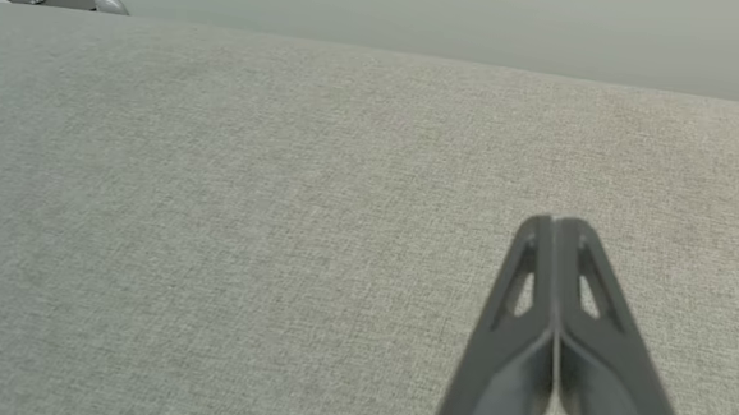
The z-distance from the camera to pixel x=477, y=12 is 0.606 m.
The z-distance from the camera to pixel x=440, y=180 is 0.309 m.
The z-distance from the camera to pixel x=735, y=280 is 0.248 m.
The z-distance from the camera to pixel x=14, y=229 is 0.319 m.
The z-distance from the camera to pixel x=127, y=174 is 0.339 m.
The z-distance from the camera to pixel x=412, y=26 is 0.652 m.
